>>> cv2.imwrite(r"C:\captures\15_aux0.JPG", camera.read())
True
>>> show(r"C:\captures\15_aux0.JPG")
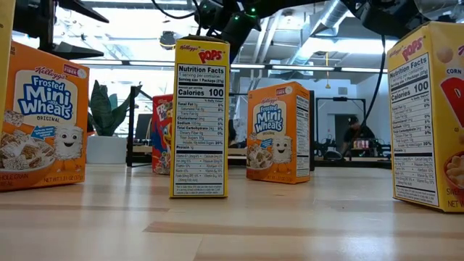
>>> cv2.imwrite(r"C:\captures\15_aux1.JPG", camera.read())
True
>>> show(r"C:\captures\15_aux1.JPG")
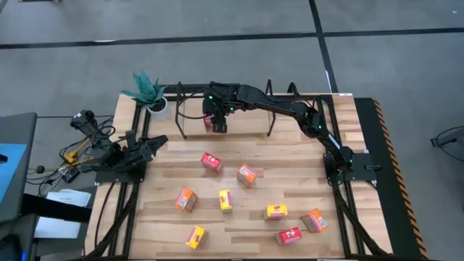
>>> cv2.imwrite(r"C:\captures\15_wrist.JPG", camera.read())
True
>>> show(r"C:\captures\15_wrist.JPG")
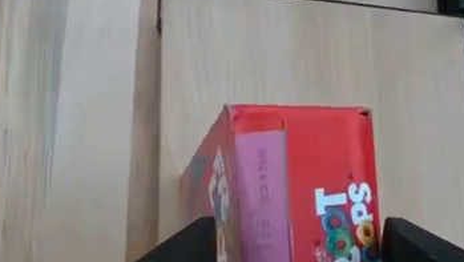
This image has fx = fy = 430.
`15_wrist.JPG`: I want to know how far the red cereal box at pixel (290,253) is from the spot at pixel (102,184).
About 18.6 cm.
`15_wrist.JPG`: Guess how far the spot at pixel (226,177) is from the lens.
About 10.7 cm.
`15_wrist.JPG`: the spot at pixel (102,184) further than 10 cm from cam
Yes.
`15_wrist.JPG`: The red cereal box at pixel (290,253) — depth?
About 9.2 cm.
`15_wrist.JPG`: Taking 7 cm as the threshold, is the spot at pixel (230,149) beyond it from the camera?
Yes.
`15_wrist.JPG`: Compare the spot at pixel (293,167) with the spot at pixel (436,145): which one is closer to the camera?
The spot at pixel (293,167).
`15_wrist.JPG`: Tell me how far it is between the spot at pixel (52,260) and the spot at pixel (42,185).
About 4.2 cm.
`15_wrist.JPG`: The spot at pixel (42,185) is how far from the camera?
About 25.0 cm.
